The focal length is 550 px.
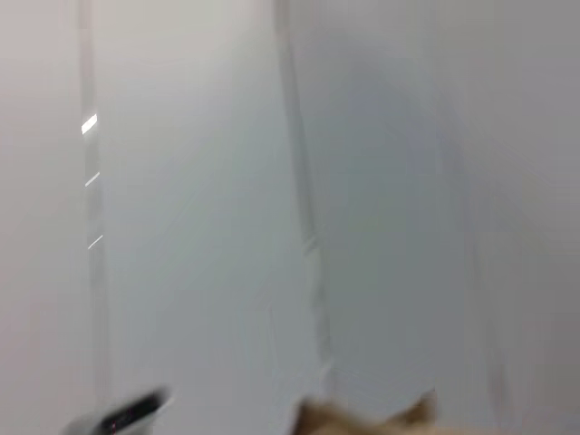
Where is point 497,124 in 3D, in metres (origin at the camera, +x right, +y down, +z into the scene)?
(0.228, -0.107, 0.627)

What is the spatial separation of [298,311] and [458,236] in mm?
221

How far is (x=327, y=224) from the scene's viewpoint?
0.728 metres

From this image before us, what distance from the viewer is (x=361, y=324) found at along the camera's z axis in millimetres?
696

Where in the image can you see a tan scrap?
[324, 421]

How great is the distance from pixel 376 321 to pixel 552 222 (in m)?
0.234

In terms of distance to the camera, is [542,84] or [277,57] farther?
[277,57]

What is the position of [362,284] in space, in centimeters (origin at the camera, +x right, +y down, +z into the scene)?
(8.5, 8.4, 70.1)

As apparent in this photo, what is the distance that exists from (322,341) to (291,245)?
0.131m

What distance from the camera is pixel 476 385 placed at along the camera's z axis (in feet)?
2.071

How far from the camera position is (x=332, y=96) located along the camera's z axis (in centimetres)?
74.2

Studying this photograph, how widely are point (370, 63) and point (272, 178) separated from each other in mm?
196

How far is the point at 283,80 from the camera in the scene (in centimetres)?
76.5

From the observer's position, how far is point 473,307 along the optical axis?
0.639 m

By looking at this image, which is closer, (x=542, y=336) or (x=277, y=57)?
(x=542, y=336)

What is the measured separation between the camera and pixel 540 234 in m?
0.602

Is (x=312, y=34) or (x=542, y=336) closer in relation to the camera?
(x=542, y=336)

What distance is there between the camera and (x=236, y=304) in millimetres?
684
